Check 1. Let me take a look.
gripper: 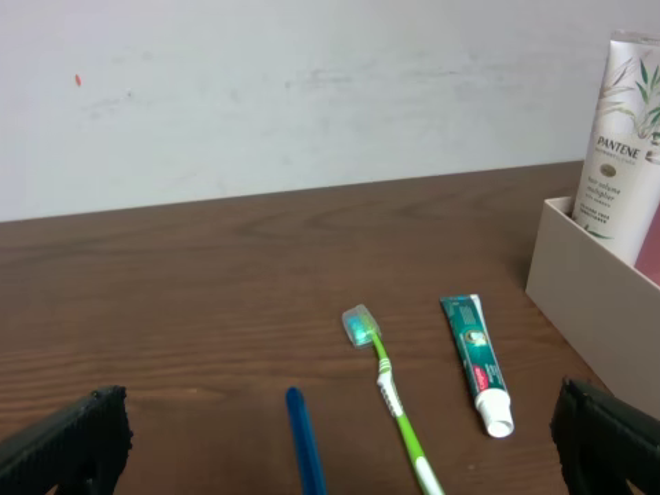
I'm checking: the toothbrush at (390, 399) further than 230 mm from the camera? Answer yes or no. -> Yes.
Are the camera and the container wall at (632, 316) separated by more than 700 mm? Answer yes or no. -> No.
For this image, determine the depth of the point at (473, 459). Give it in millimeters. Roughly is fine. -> 267 mm.
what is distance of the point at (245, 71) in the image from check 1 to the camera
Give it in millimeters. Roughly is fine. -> 548 mm.
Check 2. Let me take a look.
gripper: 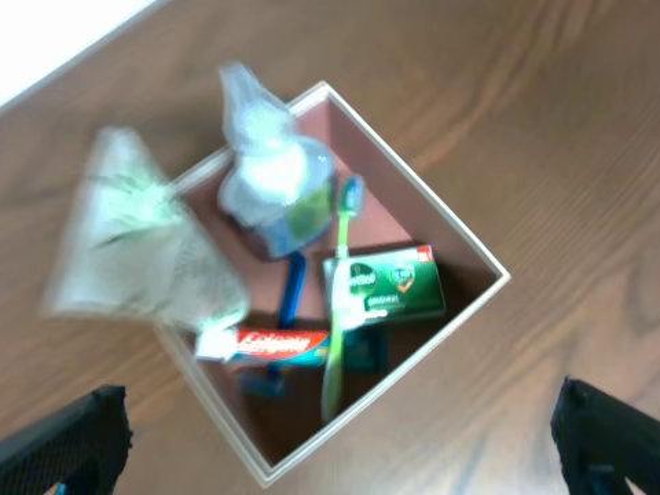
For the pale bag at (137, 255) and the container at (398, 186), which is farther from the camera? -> The container.
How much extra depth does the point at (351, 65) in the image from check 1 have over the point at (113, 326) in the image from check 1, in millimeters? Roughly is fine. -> 163 mm.
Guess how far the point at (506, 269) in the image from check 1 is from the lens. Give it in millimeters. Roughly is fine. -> 437 mm.
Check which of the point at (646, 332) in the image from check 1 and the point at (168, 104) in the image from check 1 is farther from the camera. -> The point at (168, 104) in the image from check 1.
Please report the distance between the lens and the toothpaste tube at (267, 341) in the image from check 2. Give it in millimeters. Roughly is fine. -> 319 mm.
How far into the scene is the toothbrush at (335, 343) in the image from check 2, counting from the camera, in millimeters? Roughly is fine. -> 334 mm.
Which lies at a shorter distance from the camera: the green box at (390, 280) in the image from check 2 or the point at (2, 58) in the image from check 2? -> The green box at (390, 280) in the image from check 2.
